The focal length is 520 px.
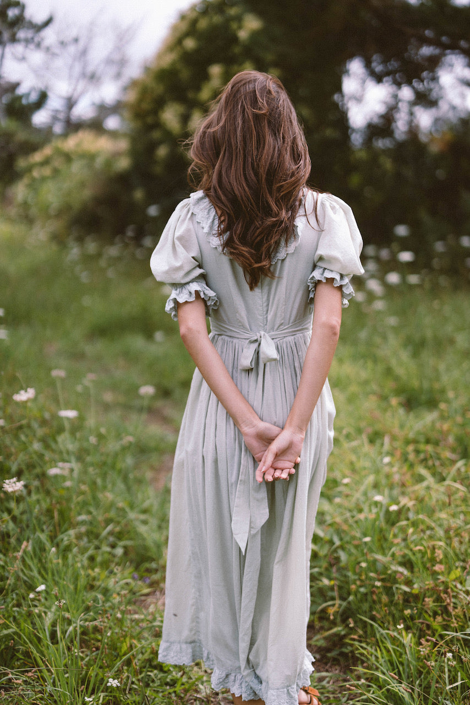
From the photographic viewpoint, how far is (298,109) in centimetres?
541

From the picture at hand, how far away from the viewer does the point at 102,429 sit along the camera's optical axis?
2.89 meters

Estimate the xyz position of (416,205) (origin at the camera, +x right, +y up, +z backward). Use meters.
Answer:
(2.37, 1.92, -6.82)

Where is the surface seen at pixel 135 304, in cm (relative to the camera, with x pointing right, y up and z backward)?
(-106, 51, -556)

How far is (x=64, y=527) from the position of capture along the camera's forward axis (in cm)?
230

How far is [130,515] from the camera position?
2471mm

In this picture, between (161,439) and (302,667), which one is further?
(161,439)

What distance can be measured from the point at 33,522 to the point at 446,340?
3.36 metres

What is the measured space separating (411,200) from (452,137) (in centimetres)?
93

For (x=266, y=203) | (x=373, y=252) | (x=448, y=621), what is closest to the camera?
(x=266, y=203)

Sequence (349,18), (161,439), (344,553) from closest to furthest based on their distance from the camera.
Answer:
(344,553) < (161,439) < (349,18)

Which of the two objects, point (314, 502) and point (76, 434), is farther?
point (76, 434)

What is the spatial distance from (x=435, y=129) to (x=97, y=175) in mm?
4958

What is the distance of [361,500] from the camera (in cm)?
243

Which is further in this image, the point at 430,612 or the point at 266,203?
the point at 430,612

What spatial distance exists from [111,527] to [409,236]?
557cm

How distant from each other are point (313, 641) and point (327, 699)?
228 millimetres

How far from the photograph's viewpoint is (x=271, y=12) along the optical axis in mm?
4910

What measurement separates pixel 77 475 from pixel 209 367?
54.6 inches

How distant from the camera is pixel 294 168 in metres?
1.40

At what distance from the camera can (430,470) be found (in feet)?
8.91

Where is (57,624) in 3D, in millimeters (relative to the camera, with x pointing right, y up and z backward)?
(-625, -959, -1842)

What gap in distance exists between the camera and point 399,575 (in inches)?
77.8
